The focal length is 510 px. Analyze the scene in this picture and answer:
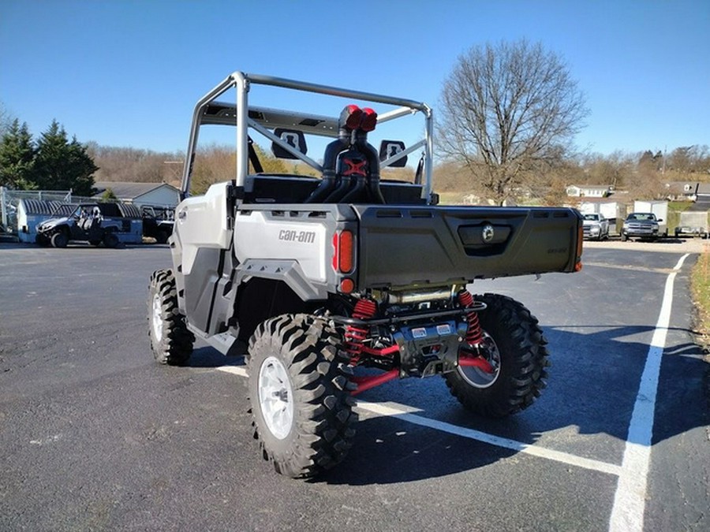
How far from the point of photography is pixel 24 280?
11.6 metres

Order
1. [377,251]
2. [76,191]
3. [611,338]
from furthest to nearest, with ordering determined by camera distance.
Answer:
1. [76,191]
2. [611,338]
3. [377,251]

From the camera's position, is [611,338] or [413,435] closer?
[413,435]

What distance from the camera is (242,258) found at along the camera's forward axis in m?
3.87

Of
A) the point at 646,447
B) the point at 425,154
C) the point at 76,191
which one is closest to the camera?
the point at 646,447

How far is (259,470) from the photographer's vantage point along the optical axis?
339 centimetres

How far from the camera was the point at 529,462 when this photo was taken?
3.56m

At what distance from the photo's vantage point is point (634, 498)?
10.2ft

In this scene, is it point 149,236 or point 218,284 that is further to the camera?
point 149,236

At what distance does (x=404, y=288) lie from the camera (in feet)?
11.3

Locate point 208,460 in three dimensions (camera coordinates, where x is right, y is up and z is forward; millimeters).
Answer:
(-996, -1327, 3506)

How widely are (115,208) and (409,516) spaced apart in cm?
2373

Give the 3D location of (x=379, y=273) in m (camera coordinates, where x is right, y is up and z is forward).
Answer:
(0.14, -0.04, 2.97)

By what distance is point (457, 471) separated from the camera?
341 centimetres

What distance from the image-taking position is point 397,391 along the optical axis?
4.95 metres

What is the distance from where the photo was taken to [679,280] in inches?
556

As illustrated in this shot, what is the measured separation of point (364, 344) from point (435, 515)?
1172 mm

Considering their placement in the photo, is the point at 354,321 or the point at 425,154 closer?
the point at 354,321

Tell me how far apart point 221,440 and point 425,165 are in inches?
124

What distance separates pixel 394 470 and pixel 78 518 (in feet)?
6.11

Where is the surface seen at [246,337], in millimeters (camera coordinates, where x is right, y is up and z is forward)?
(-875, -579, 4152)

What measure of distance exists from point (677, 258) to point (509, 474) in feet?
71.9

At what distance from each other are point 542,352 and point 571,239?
0.96m
